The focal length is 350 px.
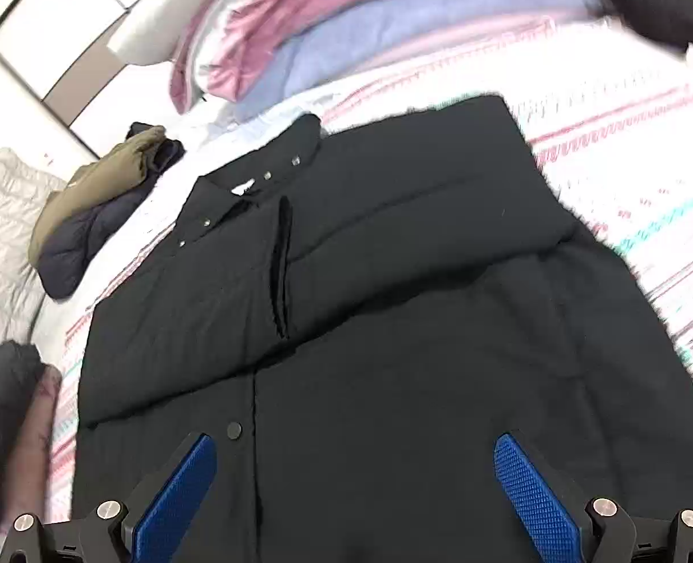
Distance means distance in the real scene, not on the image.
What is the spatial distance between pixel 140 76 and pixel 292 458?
2160 mm

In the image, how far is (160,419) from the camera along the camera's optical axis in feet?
0.95

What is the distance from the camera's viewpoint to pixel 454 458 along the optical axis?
171 millimetres

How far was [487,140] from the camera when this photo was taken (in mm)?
283

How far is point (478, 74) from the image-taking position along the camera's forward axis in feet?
1.42

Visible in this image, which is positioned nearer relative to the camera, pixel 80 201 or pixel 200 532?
pixel 200 532

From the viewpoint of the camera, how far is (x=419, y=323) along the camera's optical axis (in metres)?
0.23

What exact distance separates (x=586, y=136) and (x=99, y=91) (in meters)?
2.23

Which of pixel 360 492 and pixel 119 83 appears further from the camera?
pixel 119 83

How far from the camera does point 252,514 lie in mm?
198

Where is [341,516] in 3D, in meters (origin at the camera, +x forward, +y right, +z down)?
(0.177, -0.004, 0.138)

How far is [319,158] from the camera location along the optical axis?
15.62 inches

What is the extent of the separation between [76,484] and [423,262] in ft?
1.52

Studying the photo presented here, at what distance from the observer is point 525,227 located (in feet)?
0.71

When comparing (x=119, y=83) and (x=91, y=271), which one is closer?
(x=91, y=271)

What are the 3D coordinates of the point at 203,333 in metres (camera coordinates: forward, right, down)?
(0.301, -0.130, 0.044)

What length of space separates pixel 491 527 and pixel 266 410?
0.18 meters

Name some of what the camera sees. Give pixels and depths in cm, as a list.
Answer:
- olive jacket (98, 202): 74.2 cm
